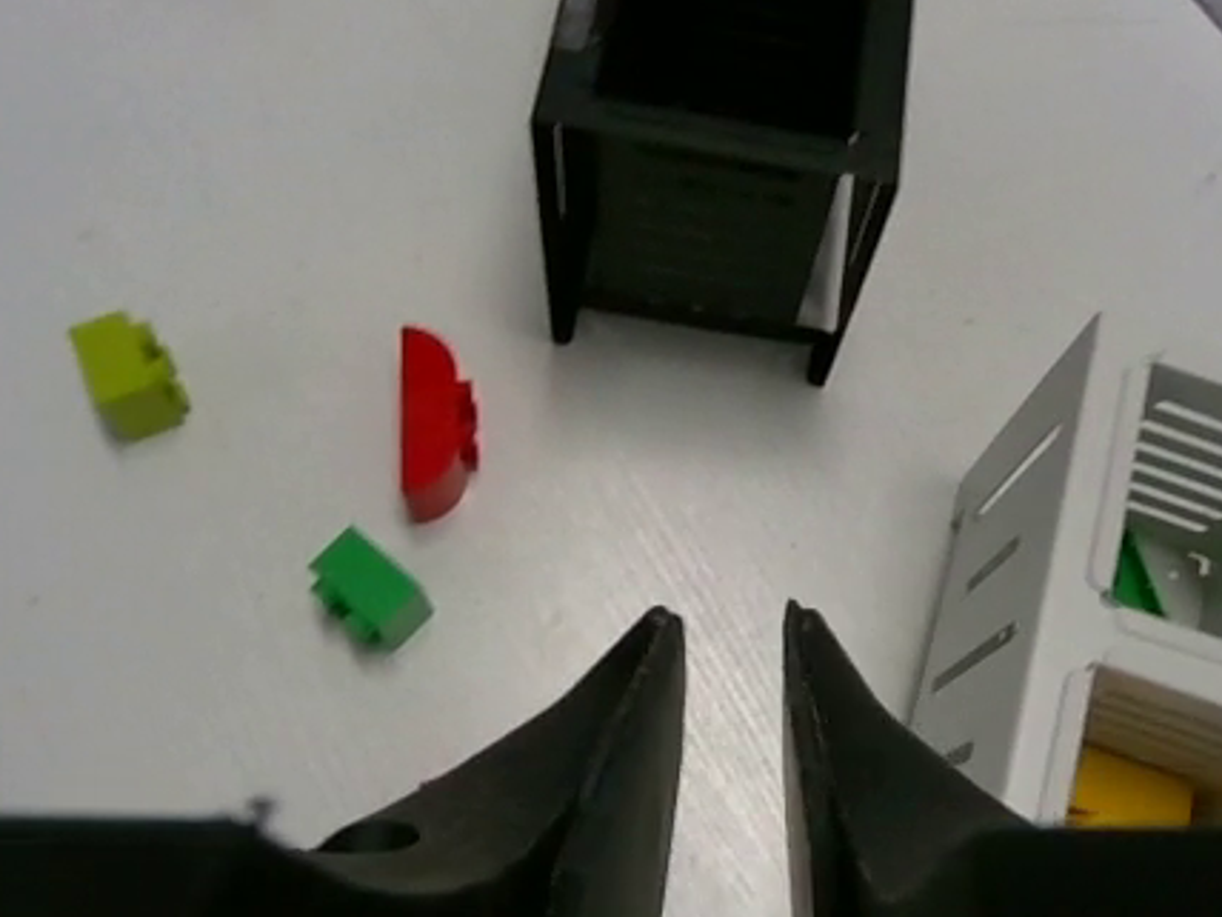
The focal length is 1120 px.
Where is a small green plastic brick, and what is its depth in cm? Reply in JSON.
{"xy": [369, 595], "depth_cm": 35.7}
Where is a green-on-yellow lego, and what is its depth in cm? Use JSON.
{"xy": [129, 372], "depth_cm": 37.2}
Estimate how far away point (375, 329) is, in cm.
42.4
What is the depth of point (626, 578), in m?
0.404
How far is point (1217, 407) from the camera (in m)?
0.322
